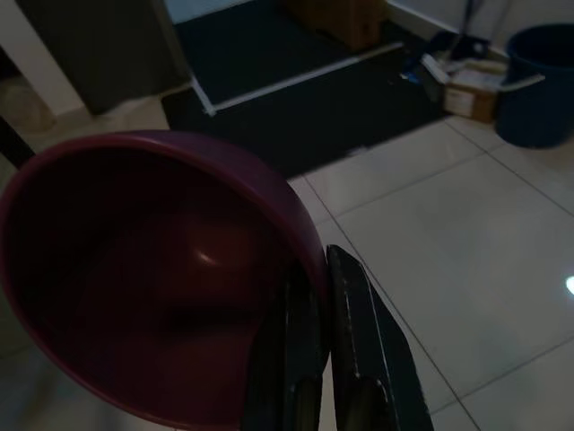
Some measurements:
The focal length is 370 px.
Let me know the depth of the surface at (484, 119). 126.2 cm
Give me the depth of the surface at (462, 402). 74.9 cm
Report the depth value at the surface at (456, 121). 126.0 cm
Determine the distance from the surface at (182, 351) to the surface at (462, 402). 81.0 cm
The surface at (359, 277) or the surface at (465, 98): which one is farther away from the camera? the surface at (465, 98)
